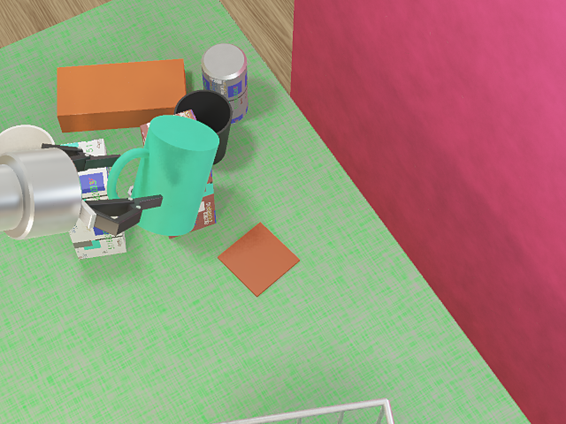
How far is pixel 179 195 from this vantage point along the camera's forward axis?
40.65 inches

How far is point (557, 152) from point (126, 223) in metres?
0.660

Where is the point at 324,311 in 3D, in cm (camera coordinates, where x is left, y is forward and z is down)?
(-5.7, 136.5, 13.8)

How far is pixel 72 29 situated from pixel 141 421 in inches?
26.18

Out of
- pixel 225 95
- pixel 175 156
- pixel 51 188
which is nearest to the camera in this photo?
pixel 51 188

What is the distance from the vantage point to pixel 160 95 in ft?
4.847

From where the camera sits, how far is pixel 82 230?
132.4 centimetres

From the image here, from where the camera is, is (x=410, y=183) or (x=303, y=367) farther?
(x=410, y=183)

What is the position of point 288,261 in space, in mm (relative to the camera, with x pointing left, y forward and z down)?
(-8, 1396, 69)

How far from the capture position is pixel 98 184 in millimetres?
1238

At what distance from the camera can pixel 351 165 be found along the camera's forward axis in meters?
2.063

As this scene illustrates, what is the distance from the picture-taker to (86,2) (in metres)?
2.539

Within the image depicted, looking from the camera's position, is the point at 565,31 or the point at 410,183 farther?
the point at 410,183

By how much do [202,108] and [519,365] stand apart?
766 mm

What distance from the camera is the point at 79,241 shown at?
1350 millimetres

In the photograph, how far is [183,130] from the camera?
104.0 centimetres

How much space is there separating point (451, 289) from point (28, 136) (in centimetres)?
88.6
